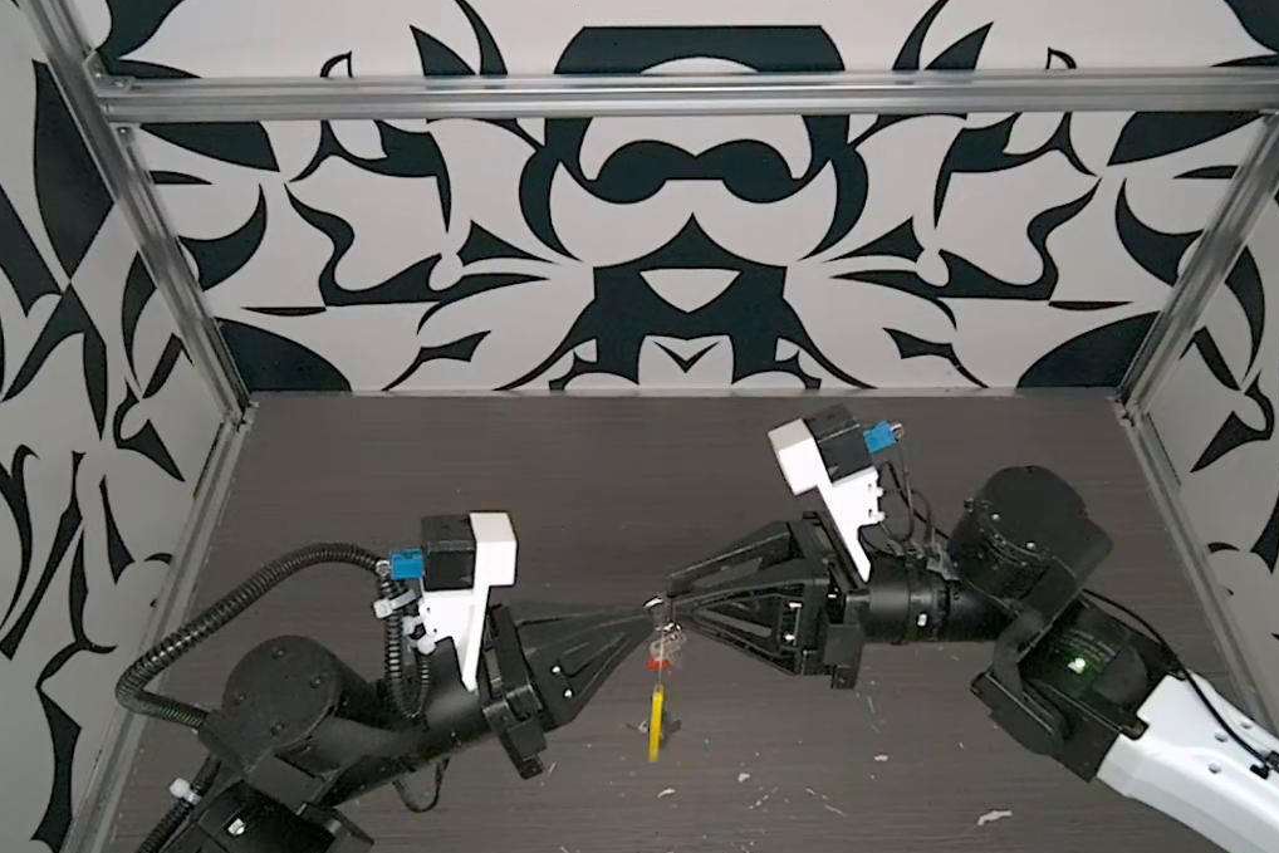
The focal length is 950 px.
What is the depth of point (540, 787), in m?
0.91
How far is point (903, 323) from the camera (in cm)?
119.7
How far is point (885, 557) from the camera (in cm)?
54.4
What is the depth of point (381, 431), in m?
1.25
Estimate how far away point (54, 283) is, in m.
0.92
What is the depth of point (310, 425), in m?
1.22
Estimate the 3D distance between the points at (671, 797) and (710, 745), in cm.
6.7
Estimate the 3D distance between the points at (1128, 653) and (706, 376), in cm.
79.3
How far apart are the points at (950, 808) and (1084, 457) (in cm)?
52.3
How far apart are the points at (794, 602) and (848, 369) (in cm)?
79.5
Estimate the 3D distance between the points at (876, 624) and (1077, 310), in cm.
81.4
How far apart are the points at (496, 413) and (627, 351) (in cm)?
18.5
